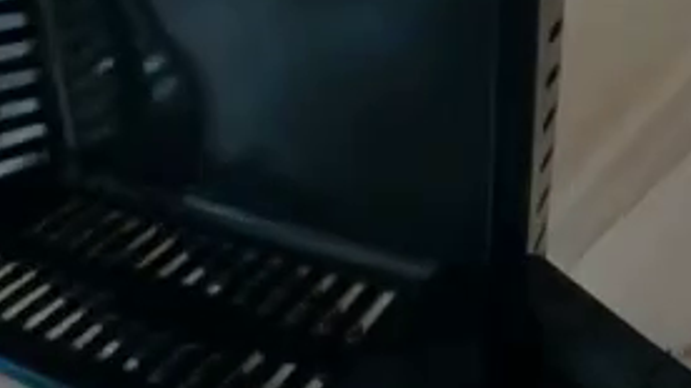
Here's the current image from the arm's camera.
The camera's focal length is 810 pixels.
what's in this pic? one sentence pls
A dim, blurry close-up of something dark with rows of slots in it, next to a paler area on the right.

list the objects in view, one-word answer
Basket

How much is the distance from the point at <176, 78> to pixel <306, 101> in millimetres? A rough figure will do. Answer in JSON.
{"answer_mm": 35}

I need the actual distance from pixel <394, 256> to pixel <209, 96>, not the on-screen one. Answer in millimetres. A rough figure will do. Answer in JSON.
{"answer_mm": 58}

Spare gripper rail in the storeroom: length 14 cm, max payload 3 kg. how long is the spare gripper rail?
14 cm

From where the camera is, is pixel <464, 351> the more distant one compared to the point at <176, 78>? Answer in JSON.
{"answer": false}

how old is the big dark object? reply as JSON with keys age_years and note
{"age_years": null, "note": "can't tell age from a photo"}

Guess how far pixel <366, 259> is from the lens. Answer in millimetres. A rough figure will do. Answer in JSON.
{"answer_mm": 187}

